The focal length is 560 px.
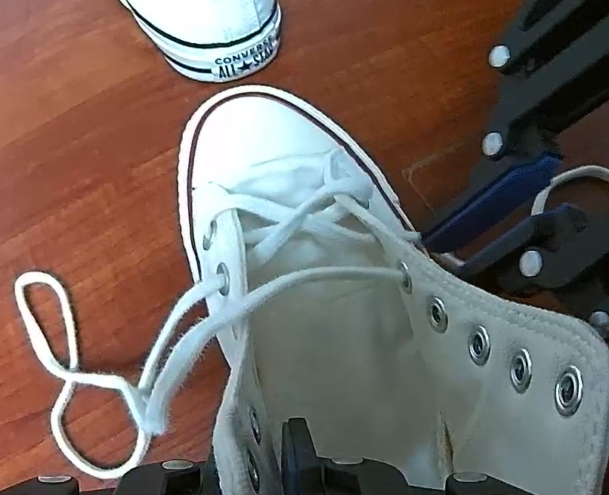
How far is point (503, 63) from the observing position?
0.153 metres

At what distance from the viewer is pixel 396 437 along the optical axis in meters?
0.176

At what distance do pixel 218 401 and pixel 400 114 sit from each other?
16.1cm

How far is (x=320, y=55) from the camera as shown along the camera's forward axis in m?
0.290

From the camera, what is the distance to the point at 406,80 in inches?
11.07

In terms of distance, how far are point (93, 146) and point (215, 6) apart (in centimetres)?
9.6

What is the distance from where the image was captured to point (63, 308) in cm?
23.6

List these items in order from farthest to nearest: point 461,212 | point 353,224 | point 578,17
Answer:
point 353,224
point 461,212
point 578,17

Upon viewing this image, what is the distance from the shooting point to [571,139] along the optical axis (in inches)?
10.42

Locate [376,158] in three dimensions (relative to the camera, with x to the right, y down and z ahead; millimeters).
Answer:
(34, -42, 262)

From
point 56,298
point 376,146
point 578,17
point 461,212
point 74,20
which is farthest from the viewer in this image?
point 74,20

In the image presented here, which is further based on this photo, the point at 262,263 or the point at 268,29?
the point at 268,29

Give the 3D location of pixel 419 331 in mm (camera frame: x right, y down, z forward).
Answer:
(36, 26, 173)

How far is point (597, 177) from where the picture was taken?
10.04 inches

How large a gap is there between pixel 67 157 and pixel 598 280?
9.81 inches

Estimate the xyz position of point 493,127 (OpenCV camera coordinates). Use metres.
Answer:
(0.055, -0.035, 0.155)

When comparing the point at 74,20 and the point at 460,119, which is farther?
the point at 74,20

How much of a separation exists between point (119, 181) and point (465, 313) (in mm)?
183

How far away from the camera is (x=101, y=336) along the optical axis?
23.2 centimetres

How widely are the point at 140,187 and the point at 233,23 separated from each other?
9.0 cm

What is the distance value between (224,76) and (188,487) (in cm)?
22.3

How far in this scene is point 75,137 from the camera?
27.6 centimetres

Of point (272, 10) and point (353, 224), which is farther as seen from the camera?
point (272, 10)
